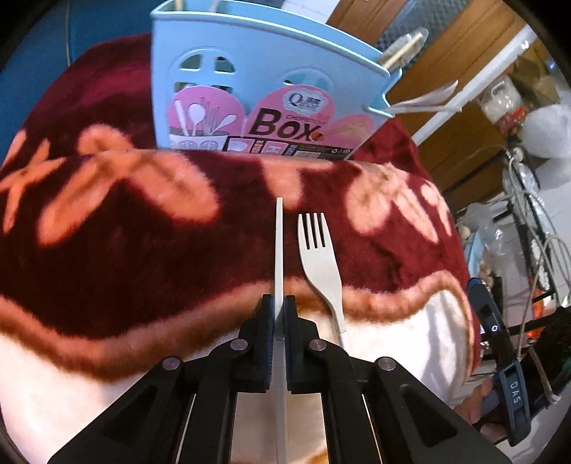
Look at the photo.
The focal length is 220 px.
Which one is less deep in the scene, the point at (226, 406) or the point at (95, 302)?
The point at (226, 406).
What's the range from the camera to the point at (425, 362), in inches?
About 5.9 inches.
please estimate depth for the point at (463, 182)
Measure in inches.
About 17.0 inches.
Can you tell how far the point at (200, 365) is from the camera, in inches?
About 2.7 inches.
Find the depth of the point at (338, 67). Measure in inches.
About 3.7 inches.
